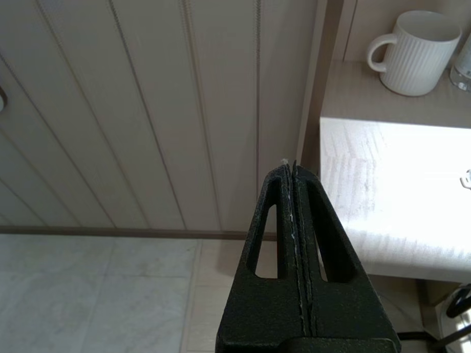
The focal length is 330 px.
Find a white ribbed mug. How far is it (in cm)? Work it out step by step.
Location: (414, 46)
Edge pixels: (382, 35), (445, 66)
Size in the image = sqrt((445 - 382)^2 + (66 - 35)^2) = 70 px
Physical size ≈ 11.2 cm
Depth = focal length * physical size / size in the image = 330 * 11.2 / 70 = 52.8 cm
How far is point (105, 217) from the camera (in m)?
1.191
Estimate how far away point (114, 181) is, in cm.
101.4
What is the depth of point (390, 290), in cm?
113.7
